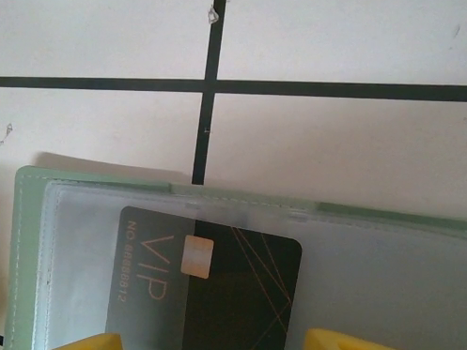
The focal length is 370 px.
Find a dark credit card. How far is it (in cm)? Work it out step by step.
Position in the image: (202, 293)
Opposite edges: (108, 312), (283, 345)
Apparent size = √((283 - 108)² + (345 - 312)²) = 178 px
Real size ≈ 5.5 cm
Distance = focal length × real size / apparent size = 370 × 5.5 / 178 = 11.4 cm
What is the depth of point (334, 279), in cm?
9.5
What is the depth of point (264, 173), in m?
0.107
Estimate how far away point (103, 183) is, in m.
0.122
